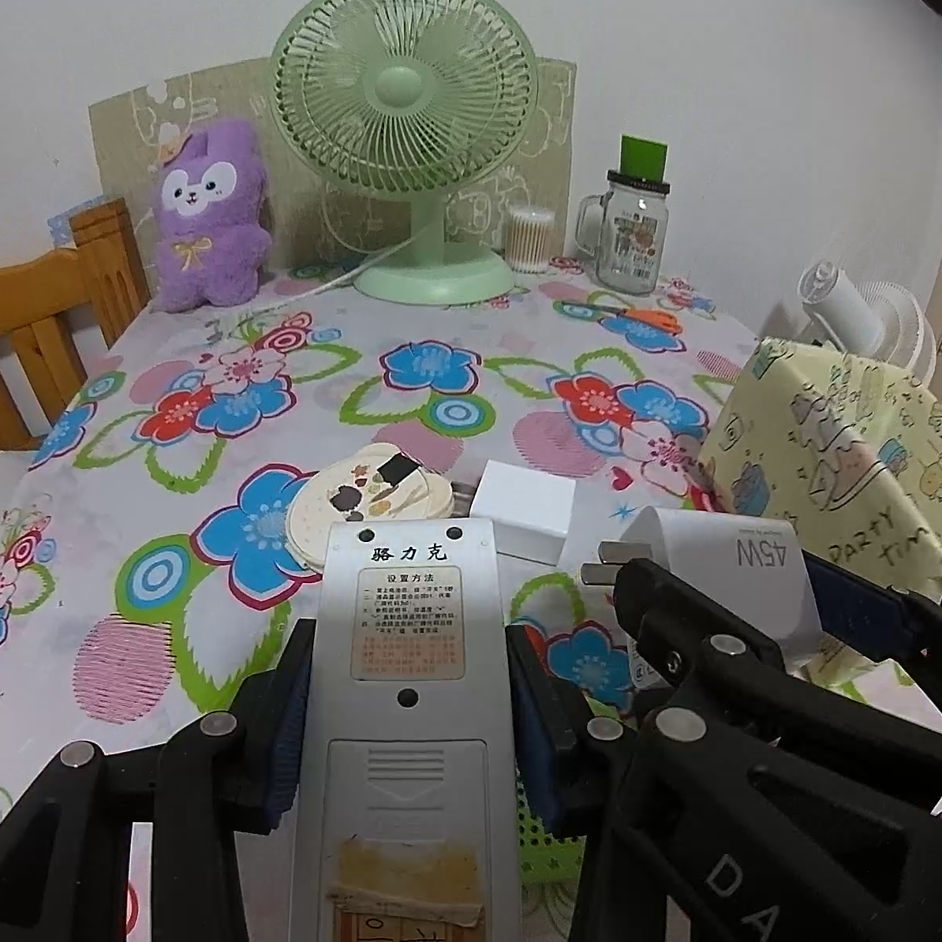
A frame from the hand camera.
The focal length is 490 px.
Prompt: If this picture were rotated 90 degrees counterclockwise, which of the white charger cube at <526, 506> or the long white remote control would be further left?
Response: The white charger cube.

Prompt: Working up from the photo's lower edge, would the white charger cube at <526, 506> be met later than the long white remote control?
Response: Yes.

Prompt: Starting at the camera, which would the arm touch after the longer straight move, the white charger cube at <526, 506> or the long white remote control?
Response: The white charger cube.

